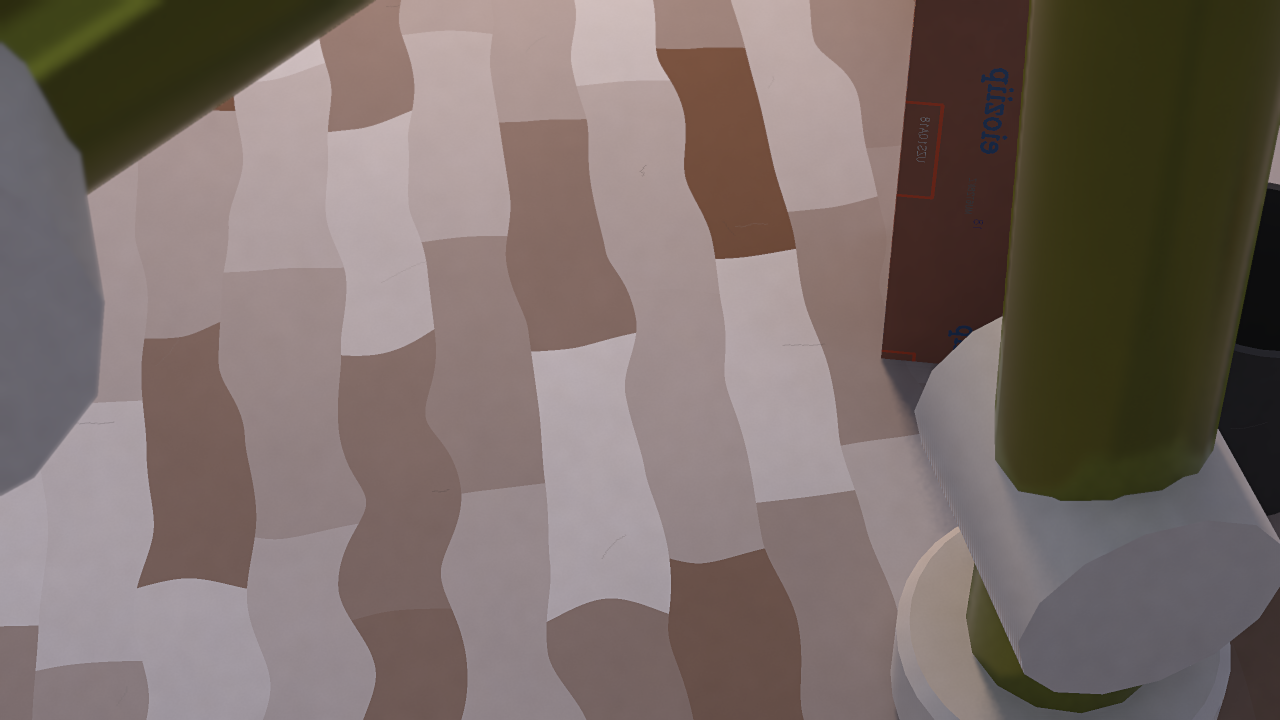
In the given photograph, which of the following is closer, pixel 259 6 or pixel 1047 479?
pixel 259 6

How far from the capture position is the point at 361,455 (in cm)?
85.5

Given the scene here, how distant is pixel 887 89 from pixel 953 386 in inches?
11.71

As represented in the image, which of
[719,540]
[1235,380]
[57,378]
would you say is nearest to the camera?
[57,378]

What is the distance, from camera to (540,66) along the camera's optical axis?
3.243ft

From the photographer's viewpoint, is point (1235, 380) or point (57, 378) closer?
point (57, 378)

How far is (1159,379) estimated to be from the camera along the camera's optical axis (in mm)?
616

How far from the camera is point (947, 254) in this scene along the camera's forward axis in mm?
833

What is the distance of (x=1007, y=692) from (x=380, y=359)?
27.6 centimetres

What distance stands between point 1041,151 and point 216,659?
361 mm

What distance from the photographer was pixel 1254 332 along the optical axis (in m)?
0.868

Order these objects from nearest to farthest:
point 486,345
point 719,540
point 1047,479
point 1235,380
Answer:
point 1047,479
point 1235,380
point 719,540
point 486,345

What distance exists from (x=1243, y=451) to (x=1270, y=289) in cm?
7.6

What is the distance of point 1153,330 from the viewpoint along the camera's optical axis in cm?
60.0

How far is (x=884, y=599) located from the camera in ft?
2.659

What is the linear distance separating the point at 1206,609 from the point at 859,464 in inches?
7.41

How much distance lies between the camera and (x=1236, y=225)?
58.1cm

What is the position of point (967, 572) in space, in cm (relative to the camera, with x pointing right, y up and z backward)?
(10.7, -7.0, -77.5)

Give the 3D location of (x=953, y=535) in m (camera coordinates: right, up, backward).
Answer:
(0.104, -0.058, -0.785)

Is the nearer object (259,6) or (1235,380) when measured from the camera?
(259,6)

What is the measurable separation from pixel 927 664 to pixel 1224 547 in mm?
124

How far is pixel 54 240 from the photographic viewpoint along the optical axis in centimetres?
29.9

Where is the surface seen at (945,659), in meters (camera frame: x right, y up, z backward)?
(0.097, -0.095, -0.753)
